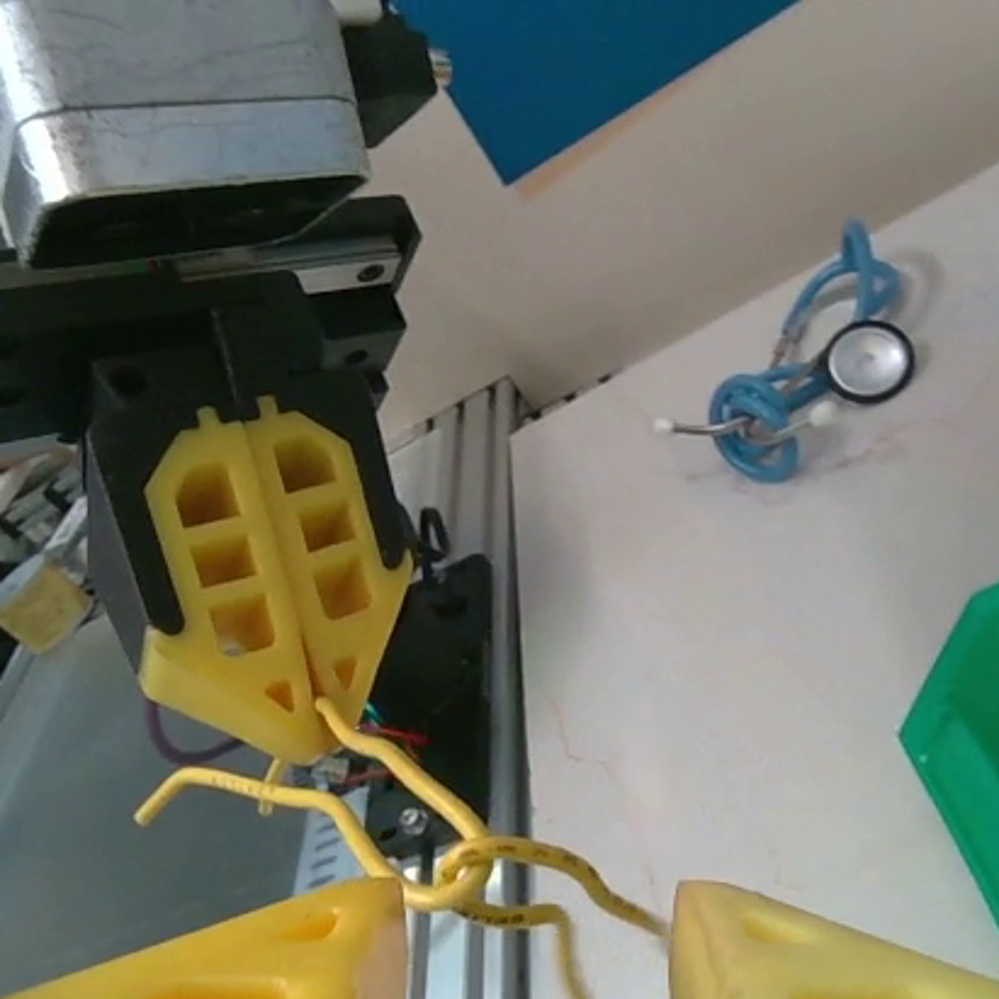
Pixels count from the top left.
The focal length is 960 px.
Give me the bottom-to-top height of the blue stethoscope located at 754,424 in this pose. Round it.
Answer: 5 centimeters
